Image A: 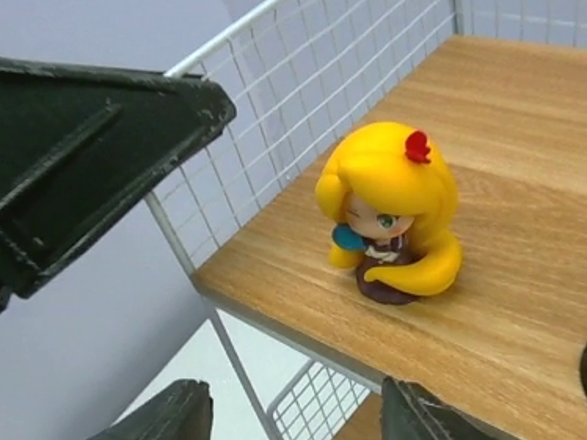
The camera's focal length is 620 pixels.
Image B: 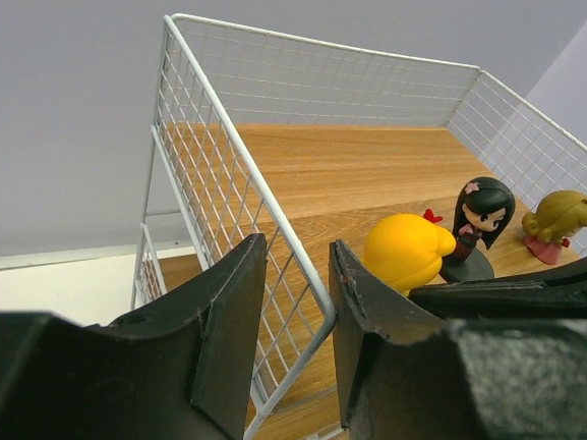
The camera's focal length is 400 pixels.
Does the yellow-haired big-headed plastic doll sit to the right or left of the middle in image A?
Right.
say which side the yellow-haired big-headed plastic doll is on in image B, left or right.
Right.
